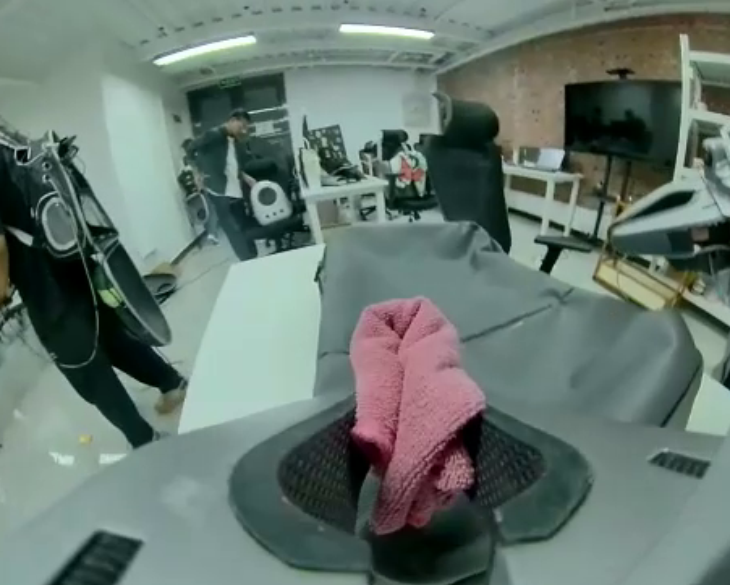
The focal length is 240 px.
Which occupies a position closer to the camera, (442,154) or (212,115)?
(442,154)

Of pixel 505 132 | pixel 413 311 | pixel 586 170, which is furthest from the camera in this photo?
pixel 505 132

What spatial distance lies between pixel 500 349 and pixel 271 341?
1.027ft

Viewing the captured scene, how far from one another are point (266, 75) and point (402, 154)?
357.9 centimetres

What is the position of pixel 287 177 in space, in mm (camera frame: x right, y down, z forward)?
(-846, -1191, 2409)

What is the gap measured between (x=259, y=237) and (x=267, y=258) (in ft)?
5.83

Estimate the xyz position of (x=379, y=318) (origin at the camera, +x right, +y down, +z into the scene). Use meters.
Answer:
(0.007, 0.012, 0.112)

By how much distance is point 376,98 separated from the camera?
13.110 feet

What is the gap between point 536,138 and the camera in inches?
93.93

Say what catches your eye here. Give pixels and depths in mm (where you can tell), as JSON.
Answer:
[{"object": "backpack", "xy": [530, 320], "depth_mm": 218}, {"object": "cloth", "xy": [413, 409]}]

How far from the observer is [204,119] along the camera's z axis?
139.43 inches

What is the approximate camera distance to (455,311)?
25.8cm

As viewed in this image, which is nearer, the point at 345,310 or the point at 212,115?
the point at 345,310

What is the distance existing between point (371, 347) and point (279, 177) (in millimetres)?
2740

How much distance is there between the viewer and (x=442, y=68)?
11.527 feet

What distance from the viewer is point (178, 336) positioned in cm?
171.0

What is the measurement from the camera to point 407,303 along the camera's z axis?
0.368ft

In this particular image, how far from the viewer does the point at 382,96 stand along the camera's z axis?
3998 millimetres
